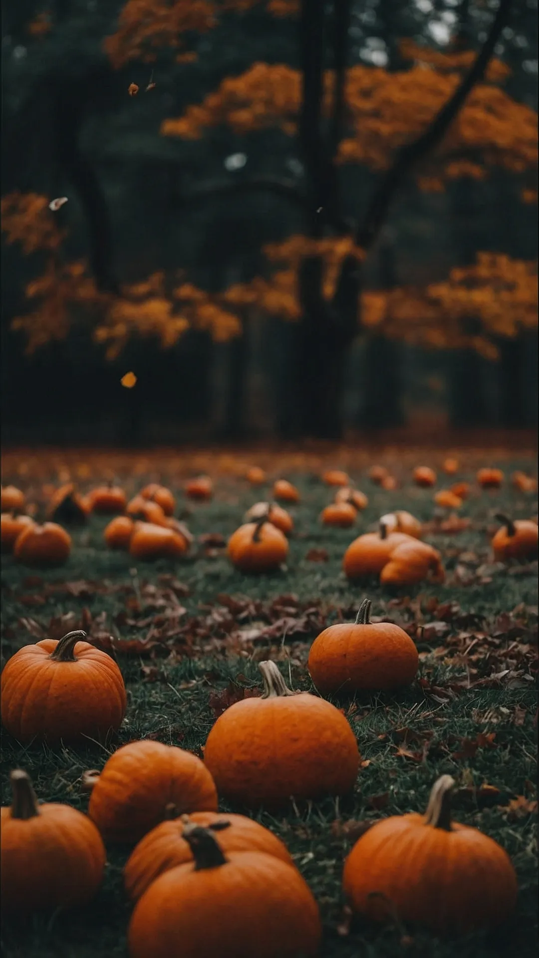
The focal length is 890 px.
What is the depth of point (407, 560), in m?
4.668
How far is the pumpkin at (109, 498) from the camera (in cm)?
760.5
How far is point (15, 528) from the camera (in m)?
5.980
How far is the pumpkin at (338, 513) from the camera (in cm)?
695.7
